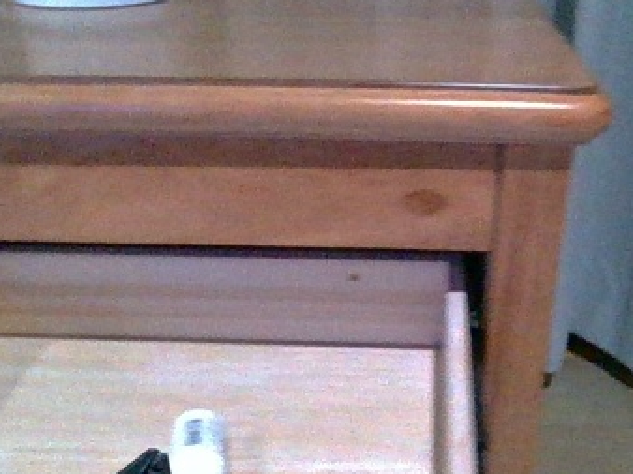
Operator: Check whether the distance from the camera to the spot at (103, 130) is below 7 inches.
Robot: No
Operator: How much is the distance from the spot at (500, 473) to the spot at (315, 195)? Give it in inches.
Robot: 8.6
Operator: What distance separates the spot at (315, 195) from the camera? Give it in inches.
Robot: 16.6
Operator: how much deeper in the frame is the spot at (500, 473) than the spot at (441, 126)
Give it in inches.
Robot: 3.7
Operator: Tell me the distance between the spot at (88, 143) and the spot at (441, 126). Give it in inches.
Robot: 7.4
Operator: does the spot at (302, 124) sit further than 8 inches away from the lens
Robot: Yes
